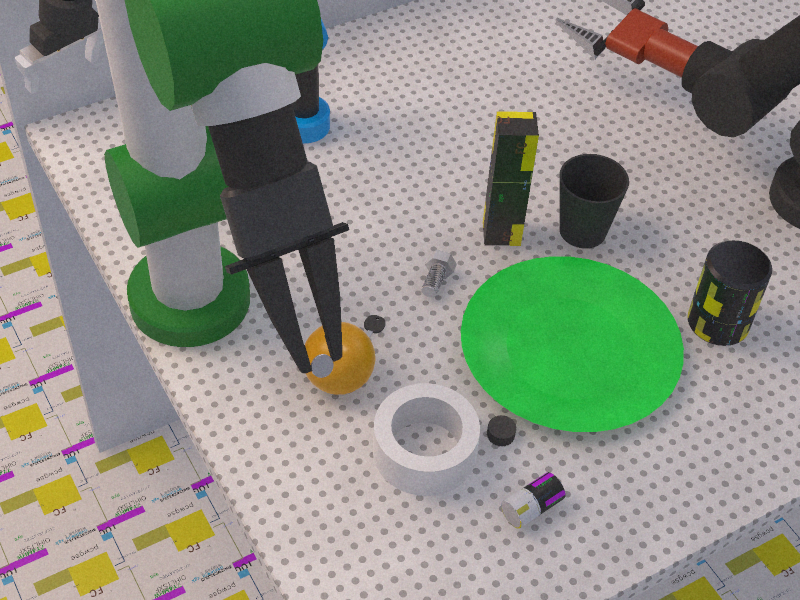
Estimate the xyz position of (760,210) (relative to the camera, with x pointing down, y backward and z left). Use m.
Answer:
(-0.115, -1.654, -0.464)

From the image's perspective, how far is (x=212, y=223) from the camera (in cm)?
138.4

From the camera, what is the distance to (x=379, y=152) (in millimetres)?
1696

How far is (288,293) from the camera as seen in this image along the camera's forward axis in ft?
3.332

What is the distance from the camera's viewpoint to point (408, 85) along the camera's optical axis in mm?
1784

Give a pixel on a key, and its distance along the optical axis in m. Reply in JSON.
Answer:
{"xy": [374, 324], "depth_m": 1.504}

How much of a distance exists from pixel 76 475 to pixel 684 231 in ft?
3.928

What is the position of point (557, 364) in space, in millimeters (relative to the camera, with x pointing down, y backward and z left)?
(74, -1476, -181)

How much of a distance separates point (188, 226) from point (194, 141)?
0.317ft

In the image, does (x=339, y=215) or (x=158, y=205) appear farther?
(x=339, y=215)

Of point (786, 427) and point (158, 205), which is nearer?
point (158, 205)

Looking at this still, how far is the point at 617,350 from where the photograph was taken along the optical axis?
149.2 centimetres

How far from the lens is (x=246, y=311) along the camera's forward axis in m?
1.503

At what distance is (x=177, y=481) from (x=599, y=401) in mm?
1050

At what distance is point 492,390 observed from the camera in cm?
143.2

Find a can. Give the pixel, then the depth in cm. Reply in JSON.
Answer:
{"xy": [729, 292], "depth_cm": 143.4}

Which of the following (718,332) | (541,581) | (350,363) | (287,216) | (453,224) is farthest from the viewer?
(453,224)

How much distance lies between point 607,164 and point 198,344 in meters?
0.541

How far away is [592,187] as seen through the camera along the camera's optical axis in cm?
160.3
